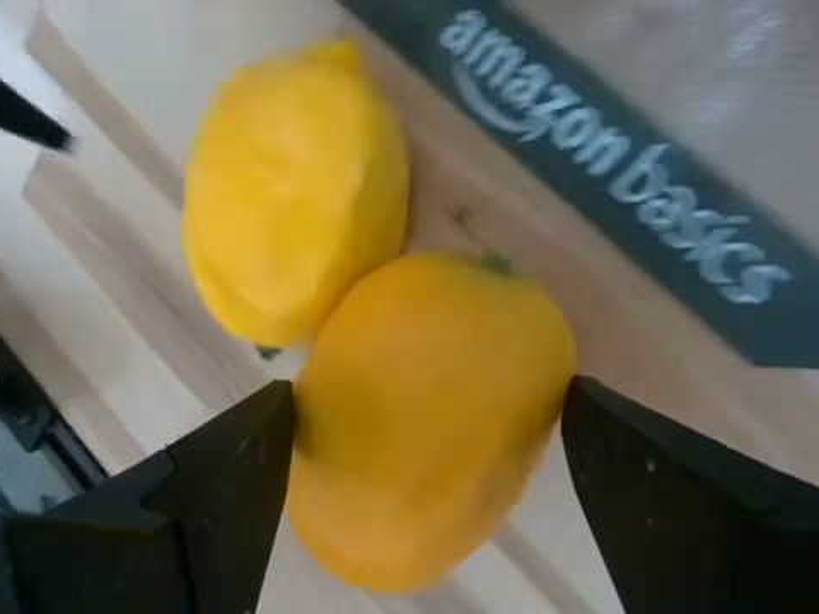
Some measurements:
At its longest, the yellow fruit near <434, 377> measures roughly 2.6 inches.
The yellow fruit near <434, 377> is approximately 1.9 inches in width.
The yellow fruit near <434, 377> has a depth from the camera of 3.8 inches.
